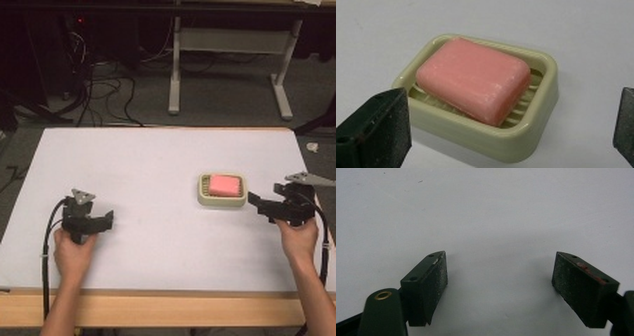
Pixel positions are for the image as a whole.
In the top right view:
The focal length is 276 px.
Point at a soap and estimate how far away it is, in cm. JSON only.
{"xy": [474, 78], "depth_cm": 19.5}
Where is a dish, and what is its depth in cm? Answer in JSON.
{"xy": [519, 137], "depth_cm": 17.8}
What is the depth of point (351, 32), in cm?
34.6
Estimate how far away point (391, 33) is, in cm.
32.9
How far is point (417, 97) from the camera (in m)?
0.229
